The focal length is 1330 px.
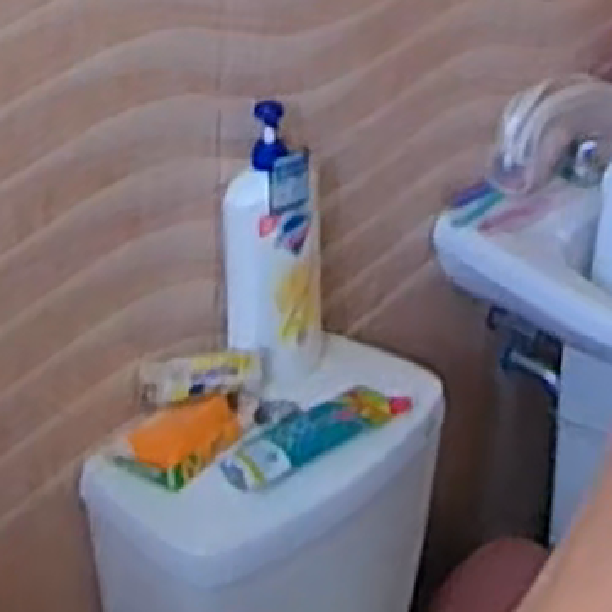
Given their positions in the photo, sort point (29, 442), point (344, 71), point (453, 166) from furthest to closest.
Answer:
point (453, 166) → point (344, 71) → point (29, 442)

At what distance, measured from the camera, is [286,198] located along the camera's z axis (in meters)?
1.24

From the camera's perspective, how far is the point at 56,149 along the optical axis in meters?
1.08

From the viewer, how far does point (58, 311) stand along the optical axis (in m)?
1.15

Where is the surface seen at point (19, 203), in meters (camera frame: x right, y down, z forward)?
(-0.232, -0.083, 1.072)

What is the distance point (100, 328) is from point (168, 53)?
254mm

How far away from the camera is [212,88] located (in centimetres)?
120.6

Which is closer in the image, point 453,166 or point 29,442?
point 29,442

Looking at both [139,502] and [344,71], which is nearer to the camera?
[139,502]

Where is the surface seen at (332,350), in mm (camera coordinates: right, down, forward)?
(26, 44, 1368)

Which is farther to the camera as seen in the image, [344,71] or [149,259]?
[344,71]

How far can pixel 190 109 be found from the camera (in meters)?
1.19

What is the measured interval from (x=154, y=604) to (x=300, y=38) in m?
0.55

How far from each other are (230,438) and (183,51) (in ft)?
1.16

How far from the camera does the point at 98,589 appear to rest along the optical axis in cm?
130.4

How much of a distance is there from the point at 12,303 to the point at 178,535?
0.824 ft

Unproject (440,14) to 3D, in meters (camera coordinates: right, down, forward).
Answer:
(0.145, -0.315, 1.416)

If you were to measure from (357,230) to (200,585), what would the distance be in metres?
0.45

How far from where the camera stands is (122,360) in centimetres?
123.5

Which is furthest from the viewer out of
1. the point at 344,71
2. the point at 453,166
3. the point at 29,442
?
the point at 453,166

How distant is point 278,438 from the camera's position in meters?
1.23

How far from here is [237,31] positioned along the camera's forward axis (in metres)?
1.20

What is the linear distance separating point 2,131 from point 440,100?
1.966 feet
